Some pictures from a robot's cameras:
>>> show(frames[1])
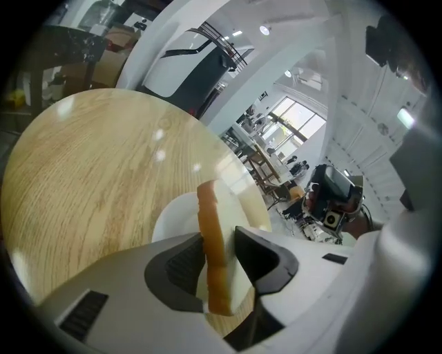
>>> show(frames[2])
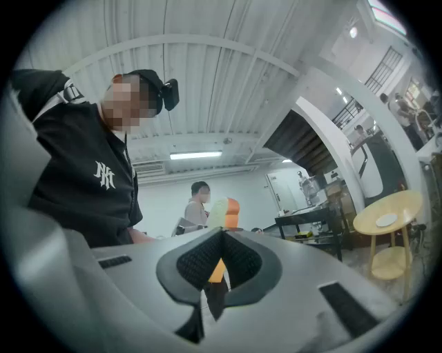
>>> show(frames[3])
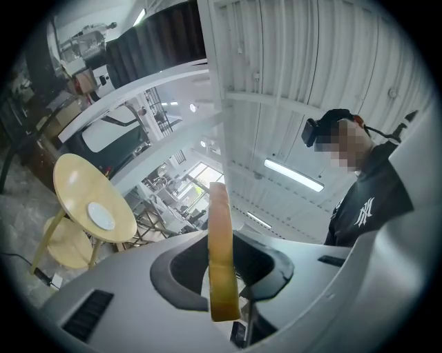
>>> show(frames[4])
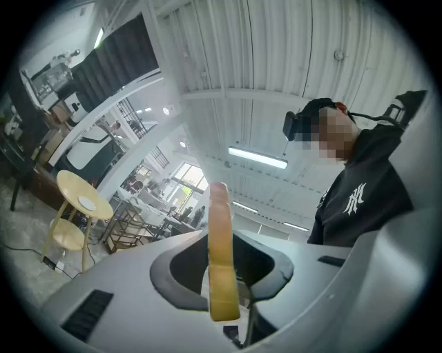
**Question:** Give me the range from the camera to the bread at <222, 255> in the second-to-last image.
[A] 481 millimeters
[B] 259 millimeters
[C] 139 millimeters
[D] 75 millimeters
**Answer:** D

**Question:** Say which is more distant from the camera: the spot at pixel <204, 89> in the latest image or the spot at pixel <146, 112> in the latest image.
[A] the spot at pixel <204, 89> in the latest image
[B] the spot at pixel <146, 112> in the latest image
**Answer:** B

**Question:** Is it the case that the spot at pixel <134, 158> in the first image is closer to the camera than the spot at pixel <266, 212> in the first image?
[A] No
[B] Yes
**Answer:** B

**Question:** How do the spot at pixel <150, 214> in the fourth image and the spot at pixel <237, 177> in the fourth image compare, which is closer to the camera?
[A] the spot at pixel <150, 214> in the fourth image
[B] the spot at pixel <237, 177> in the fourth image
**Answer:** A

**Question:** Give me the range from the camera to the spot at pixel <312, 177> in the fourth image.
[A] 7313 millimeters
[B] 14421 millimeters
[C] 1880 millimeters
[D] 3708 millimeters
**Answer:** C

